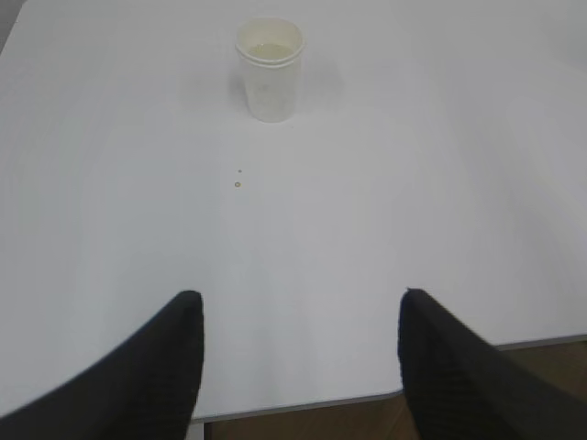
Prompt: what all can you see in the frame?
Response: A white cup-like container on a white tabletop, two tiny marks on the surface, two dark blurry gripper fingers at the bottom edge, and a bit of brown floor.

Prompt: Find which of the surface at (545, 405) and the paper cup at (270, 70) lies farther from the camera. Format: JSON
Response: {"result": "paper cup at (270, 70)"}

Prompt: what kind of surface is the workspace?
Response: It's a plain, smooth white tabletop.

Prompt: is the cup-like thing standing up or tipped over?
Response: It's standing upright.

